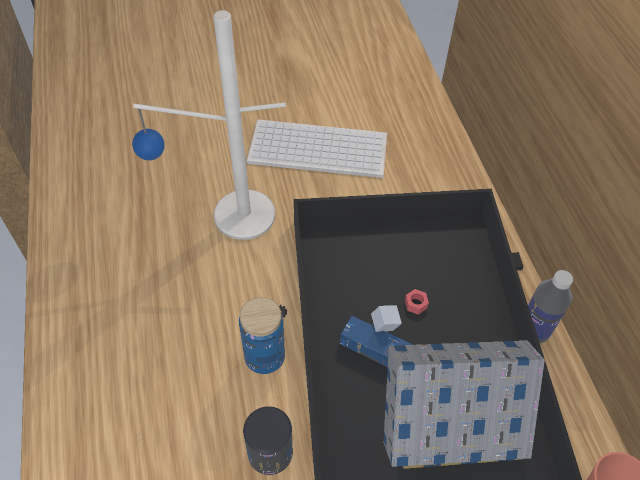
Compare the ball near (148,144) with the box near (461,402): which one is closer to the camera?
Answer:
box
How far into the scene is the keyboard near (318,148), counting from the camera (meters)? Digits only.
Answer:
1.490
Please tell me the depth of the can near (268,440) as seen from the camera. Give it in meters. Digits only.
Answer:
1.004
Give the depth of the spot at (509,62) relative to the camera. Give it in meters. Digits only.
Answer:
1.909
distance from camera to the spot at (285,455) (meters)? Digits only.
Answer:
1.036
